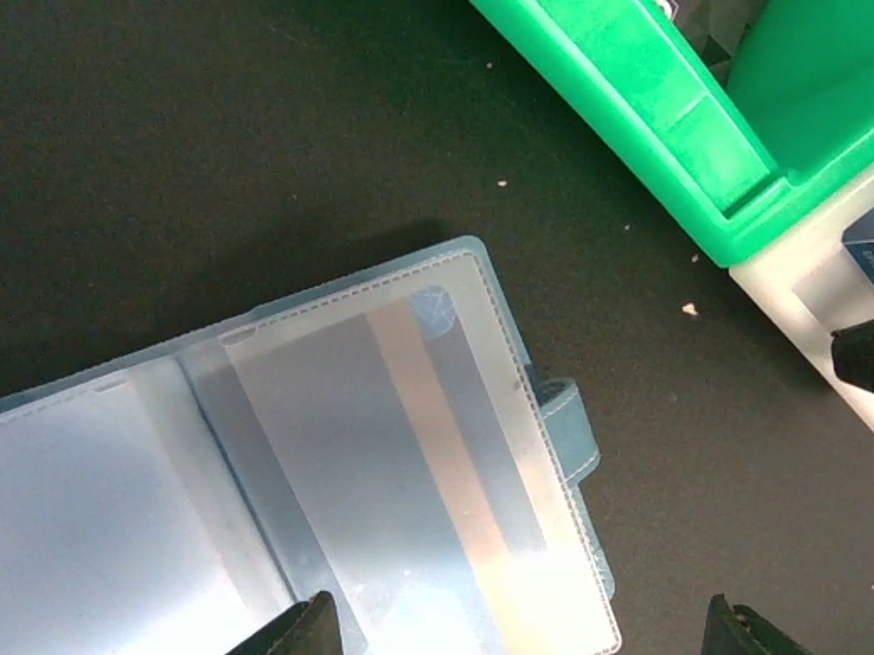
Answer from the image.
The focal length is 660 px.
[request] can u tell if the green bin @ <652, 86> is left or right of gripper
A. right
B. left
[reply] A. right
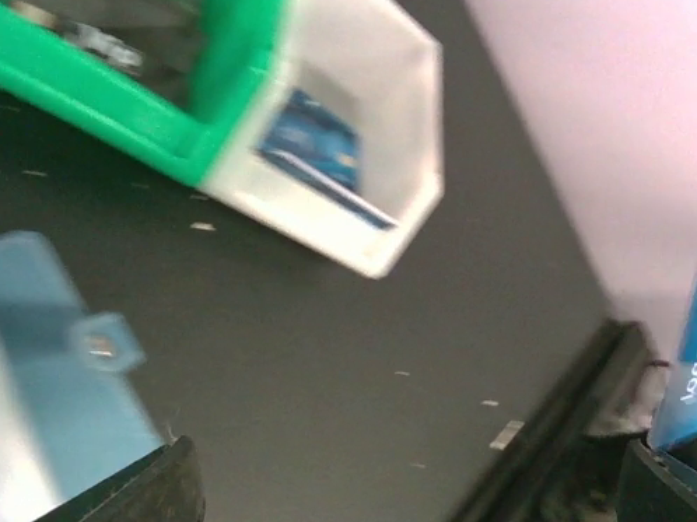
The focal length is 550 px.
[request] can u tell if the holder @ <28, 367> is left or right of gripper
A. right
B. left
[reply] B. left
